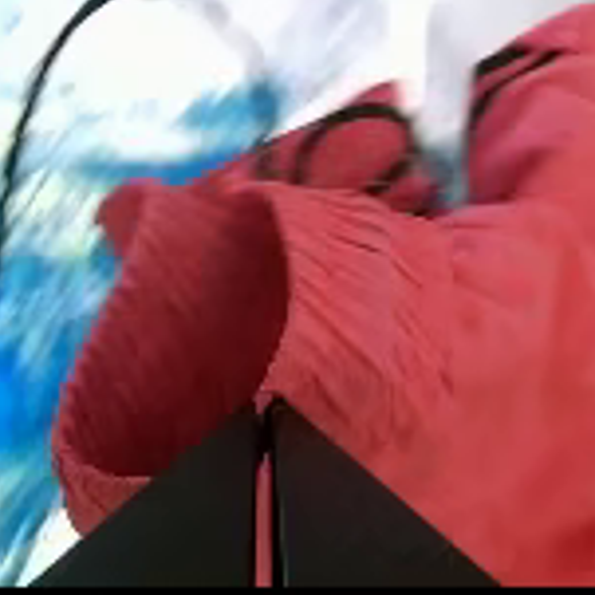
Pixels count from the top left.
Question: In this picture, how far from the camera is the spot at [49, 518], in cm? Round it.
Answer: 37 centimetres

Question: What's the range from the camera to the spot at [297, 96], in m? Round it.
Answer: 0.44 metres

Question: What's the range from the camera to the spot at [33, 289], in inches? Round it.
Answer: 14 inches

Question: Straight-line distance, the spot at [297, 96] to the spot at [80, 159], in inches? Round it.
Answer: 5 inches

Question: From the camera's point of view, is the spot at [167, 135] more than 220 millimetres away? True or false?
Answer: true

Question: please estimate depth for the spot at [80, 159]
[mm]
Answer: 368 millimetres

